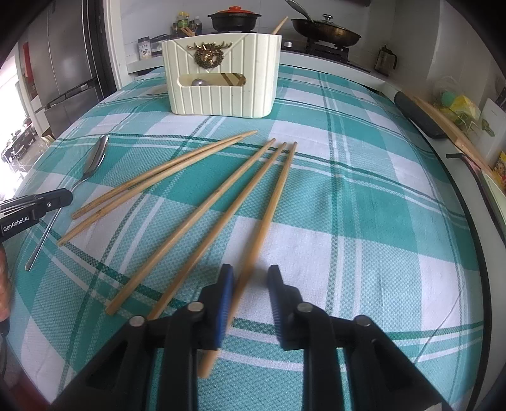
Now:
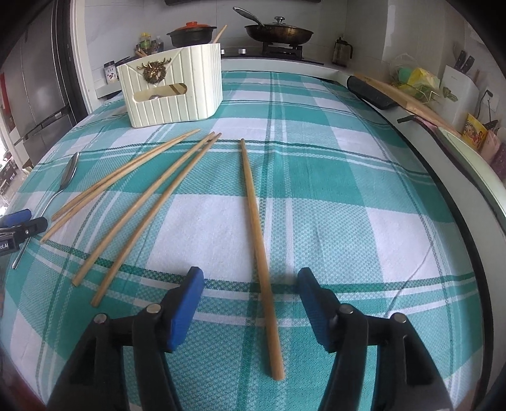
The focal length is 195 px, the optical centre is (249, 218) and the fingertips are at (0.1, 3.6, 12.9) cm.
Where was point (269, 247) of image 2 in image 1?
[339, 294]
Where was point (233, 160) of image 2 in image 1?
[301, 180]
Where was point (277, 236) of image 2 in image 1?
[347, 282]
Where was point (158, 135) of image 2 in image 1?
[206, 129]
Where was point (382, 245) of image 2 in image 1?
[426, 295]
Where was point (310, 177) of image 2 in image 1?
[376, 215]
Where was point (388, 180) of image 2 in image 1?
[436, 224]
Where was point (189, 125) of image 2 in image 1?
[242, 122]
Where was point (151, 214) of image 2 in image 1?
[210, 238]
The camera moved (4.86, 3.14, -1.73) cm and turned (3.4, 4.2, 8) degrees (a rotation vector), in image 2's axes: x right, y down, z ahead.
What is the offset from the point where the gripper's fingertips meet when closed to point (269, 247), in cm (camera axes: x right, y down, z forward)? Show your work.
Same point in image 1: (339, 294)
Lens distortion: too large to triangulate
Depth by eye ≈ 13.9 cm
Right of the camera = (x - centre x) * depth / focal length = (269 - 249) * 13.9 / 195 = 1.4 cm
Down from the camera = (y - centre y) * depth / focal length = (247 - 218) * 13.9 / 195 = 2.1 cm
Offset = (right, down, depth) - fingertips = (1.4, 2.1, 13.9) - (0.1, 3.6, 12.9) = (1.3, -1.5, 1.0) cm
Is that point where the fingertips would close? maybe
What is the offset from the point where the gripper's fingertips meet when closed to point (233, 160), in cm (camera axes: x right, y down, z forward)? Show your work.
Same point in image 1: (301, 180)
Lens distortion: small
Corrected for the turn = (301, 180) rotated by (-3.4, -4.2, -8) degrees = (281, 187)
Disparity in x = 281 - 233 = 48 px
Pixels from centre = 281 - 249 = 32 px
Depth = (focal length * move right - pixels from centre * move ahead) / disparity = (195 * 4.86 - 32 * (-1.73)) / 48 = (947.7 - (-55.36)) / 48 = 1003.06 / 48 = 20.9 cm
Right of the camera ≈ -1.8 cm
Down from the camera ≈ -6.5 cm
Offset = (right, down, depth) - fingertips = (-1.8, -6.5, 20.9) - (0.1, 3.6, 12.9) = (-1.9, -10.1, 8.0) cm
Is that point where the fingertips would close? no
